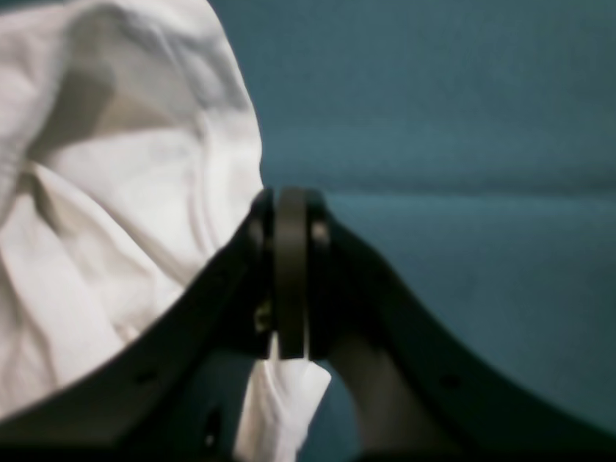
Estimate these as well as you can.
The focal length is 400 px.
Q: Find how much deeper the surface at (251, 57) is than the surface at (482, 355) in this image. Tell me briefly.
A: Looks like 3.2 cm.
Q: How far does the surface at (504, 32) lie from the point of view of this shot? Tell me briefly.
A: Somewhere near 17.3 cm.
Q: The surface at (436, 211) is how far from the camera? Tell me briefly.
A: 16.6 cm or so.
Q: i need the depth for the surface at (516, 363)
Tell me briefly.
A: 15.4 cm or so.
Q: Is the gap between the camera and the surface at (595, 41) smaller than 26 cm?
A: yes
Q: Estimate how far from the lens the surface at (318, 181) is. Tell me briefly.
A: Its depth is about 17.3 cm.
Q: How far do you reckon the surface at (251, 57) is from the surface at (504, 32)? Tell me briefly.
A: Around 11.1 cm.
